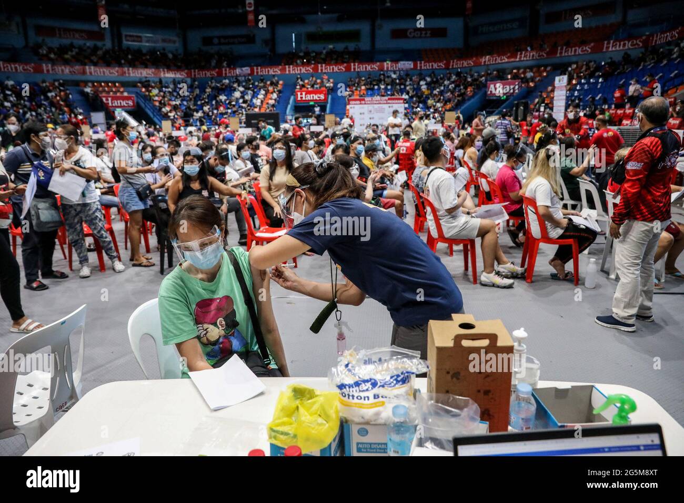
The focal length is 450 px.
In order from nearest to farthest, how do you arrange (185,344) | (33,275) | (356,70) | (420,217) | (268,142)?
(185,344) → (33,275) → (420,217) → (268,142) → (356,70)

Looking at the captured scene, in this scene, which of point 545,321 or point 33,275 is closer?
point 545,321

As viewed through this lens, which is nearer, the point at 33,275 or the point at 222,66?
the point at 33,275

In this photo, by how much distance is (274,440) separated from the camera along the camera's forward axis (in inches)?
40.4

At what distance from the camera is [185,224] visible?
5.83 feet

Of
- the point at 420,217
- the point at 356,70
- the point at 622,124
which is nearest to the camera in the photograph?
the point at 420,217

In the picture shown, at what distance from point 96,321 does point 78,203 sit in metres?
1.48

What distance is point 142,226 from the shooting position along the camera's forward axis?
5.70 m

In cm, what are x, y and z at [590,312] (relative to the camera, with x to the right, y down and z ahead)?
(203, 50, 364)

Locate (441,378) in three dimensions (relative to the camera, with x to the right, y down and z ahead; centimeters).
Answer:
(25, 32, 112)

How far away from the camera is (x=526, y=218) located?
4.26 m

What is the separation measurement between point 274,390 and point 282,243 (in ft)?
1.71

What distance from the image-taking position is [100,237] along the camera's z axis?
4773 millimetres

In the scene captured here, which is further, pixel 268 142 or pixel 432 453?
pixel 268 142

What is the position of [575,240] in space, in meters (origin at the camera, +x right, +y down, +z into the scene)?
(2.17, -0.10, 4.13)

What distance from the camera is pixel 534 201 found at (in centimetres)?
404

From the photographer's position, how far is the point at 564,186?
18.8ft

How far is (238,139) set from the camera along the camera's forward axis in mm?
10812

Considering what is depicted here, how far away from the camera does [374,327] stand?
11.6 feet

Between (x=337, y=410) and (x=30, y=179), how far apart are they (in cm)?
439

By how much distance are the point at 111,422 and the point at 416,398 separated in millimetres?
918

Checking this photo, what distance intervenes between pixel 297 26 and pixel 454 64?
10.3 m

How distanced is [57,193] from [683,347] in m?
5.38
